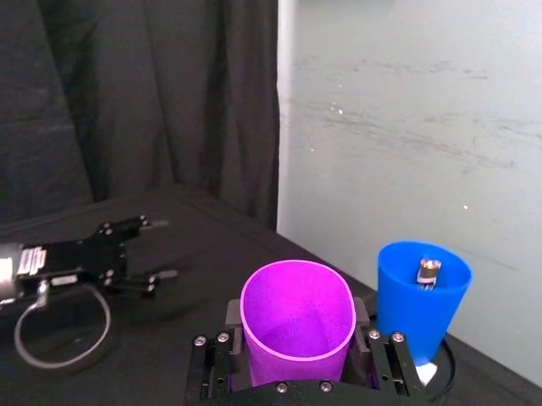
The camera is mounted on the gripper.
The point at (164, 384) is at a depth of 34.8 centimeters.
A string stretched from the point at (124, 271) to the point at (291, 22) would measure 74.4 centimeters.
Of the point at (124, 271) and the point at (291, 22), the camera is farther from the point at (291, 22).
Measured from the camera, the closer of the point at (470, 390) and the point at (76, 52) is the point at (470, 390).
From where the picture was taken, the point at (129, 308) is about 45.1 centimeters away.
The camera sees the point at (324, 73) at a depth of 80.7 centimeters.
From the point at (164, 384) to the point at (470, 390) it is 31.7 centimeters.
